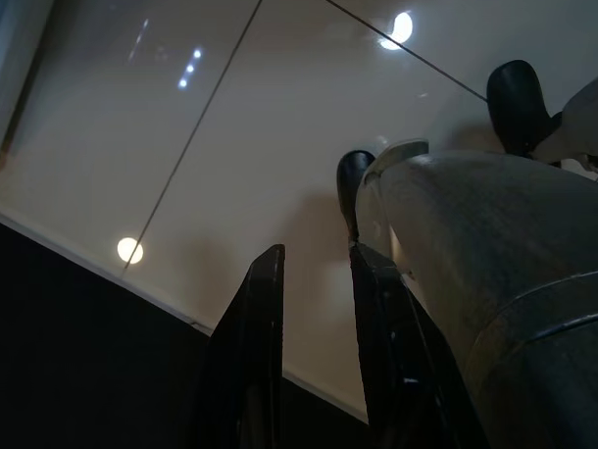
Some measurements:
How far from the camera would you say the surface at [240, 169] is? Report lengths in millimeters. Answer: About 631 mm.
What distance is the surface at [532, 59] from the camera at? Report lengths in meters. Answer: About 0.577 m.
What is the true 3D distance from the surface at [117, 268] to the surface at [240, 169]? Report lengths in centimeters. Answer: About 26.1 cm.
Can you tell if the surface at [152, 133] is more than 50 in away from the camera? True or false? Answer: False.
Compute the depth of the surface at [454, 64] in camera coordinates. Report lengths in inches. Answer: About 22.9 in.
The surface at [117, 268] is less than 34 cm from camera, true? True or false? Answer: False.
